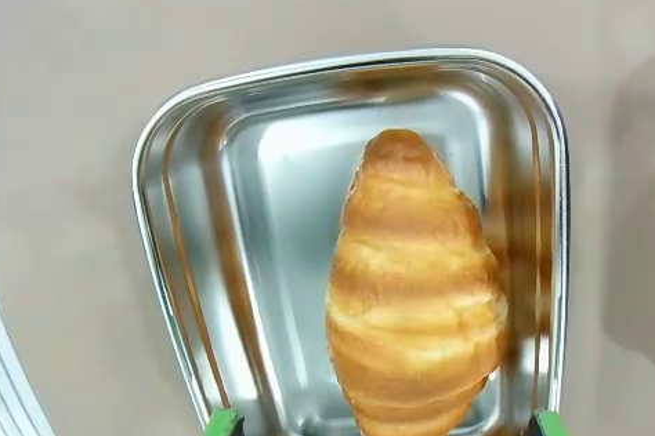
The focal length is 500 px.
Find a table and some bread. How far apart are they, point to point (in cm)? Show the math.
Table: pixel (53, 65), depth ~ 17.3 cm
Bread: pixel (413, 300), depth ~ 16.4 cm
Gap in the image plane ~ 18.7 cm
Depth gap = 17.3 - 16.4 = 0.9 cm
Straight-line distance = sqrt(gap in the image plane**2 + depth gap**2) = sqrt(18.7**2 + 0.9**2) = 18.7 cm
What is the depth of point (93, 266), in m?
0.21
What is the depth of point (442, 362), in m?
0.17
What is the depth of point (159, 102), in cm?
18.1
